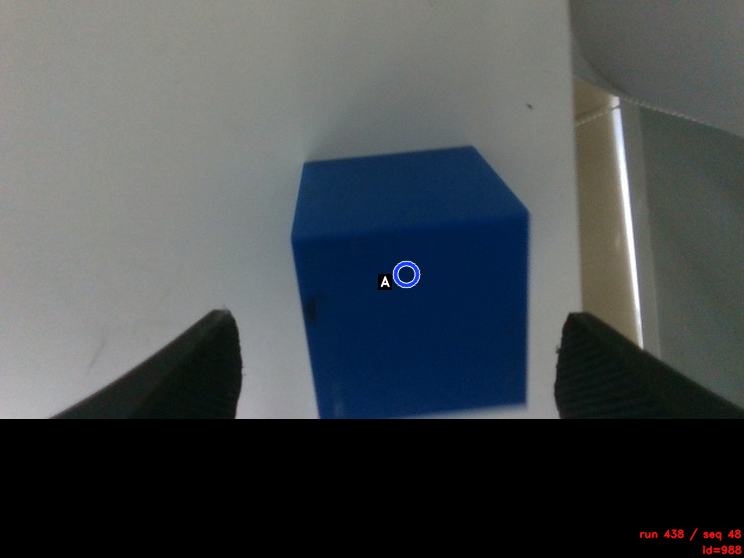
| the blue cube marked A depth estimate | 112 mm |
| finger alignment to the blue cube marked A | 2 mm right, then 20 mm up |
